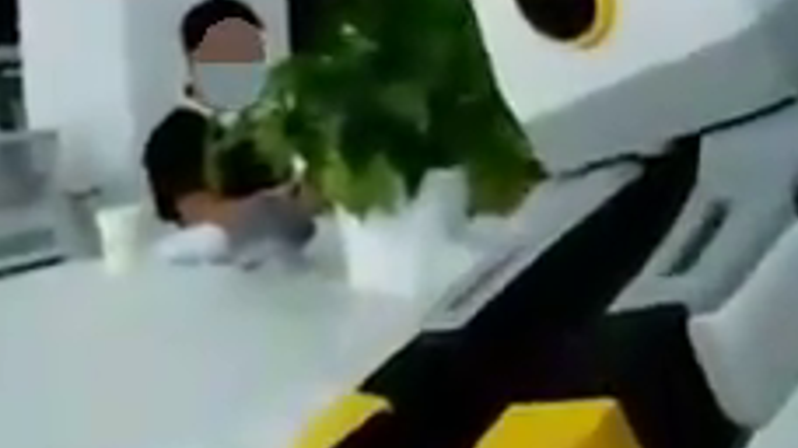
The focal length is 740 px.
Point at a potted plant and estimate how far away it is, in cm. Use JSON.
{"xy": [390, 117], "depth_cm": 67.0}
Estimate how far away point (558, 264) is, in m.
0.163
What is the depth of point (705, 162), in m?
0.136
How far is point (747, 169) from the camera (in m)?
0.124
